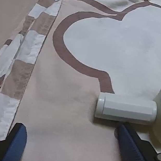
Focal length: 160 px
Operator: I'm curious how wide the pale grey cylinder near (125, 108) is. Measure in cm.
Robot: 1.8
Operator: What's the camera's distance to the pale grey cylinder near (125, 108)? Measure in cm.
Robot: 10.6
